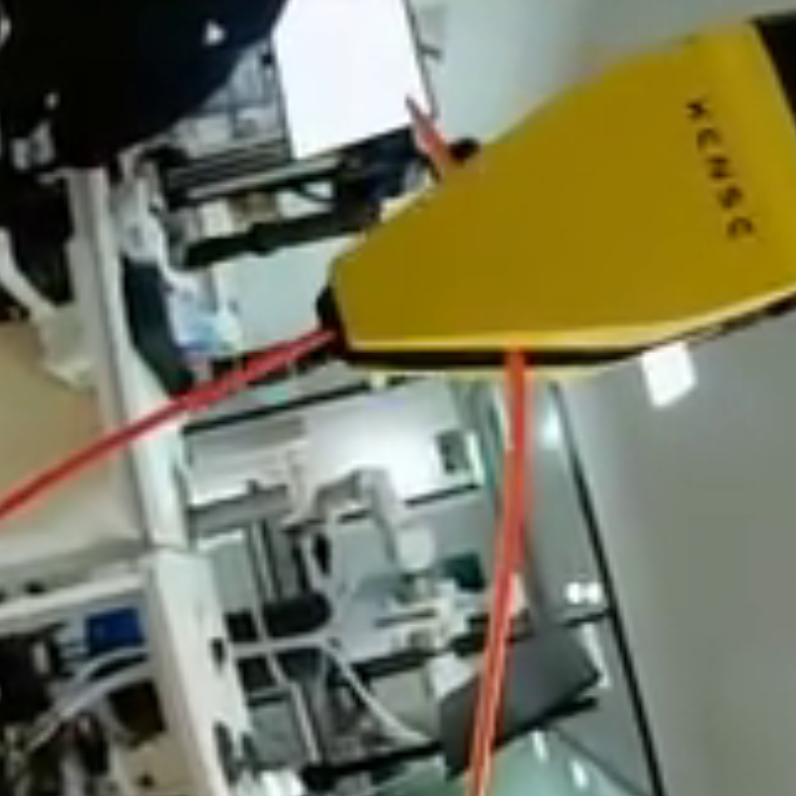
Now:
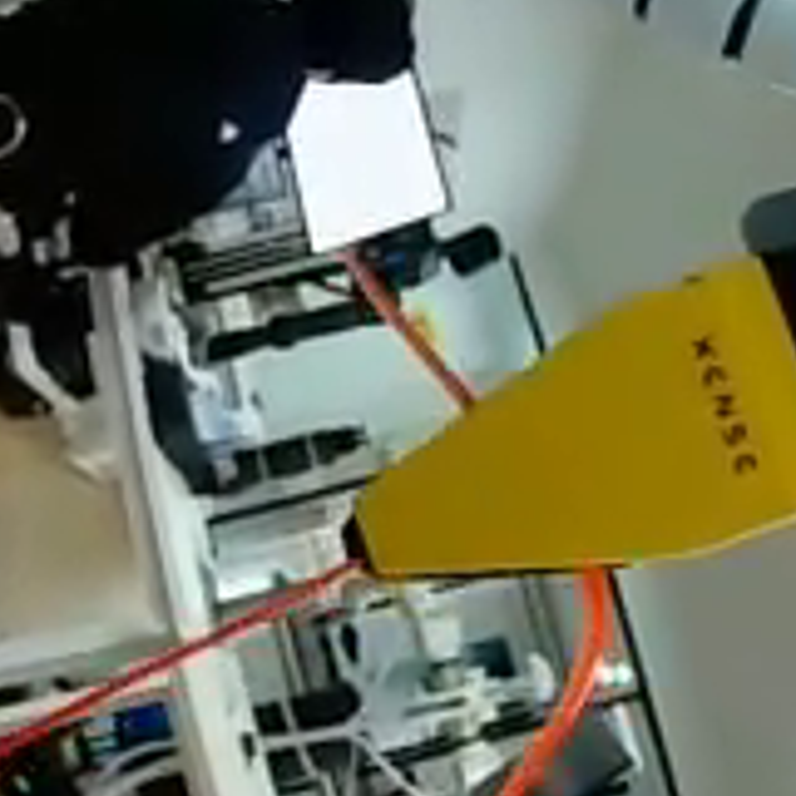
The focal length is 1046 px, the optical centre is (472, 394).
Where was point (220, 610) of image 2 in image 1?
[193, 516]
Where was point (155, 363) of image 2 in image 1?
[134, 266]
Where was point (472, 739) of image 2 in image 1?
[441, 651]
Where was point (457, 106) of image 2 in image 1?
[443, 19]
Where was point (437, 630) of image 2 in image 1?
[410, 542]
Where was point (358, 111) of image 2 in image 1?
[343, 17]
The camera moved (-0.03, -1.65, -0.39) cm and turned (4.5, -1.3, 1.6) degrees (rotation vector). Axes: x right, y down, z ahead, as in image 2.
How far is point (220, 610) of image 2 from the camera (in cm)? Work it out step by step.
Match in image 1: (193, 516)
Lens distortion: too large to triangulate
Depth ~ 193.5 cm
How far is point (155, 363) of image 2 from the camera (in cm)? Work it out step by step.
Match in image 1: (134, 266)
Lens distortion: too large to triangulate
Depth ~ 187.0 cm
